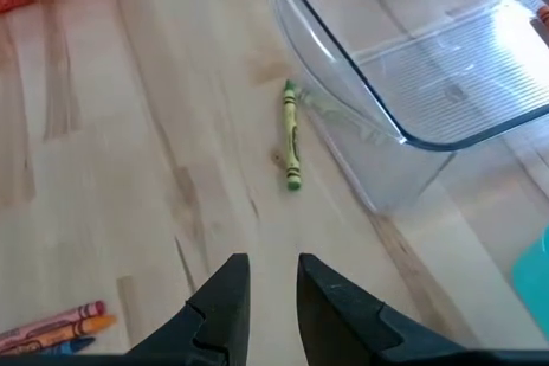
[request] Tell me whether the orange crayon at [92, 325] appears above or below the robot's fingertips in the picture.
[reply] below
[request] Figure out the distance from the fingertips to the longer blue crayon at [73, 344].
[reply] 17.0 centimetres
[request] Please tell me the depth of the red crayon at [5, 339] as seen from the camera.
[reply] 22.9 centimetres
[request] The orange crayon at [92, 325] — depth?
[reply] 22.7 centimetres
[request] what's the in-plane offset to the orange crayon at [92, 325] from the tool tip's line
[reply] left: 10.0 centimetres; down: 8.8 centimetres
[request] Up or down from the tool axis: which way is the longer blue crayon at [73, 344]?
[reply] down
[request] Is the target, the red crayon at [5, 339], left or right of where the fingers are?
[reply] left
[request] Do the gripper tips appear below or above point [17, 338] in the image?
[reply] above
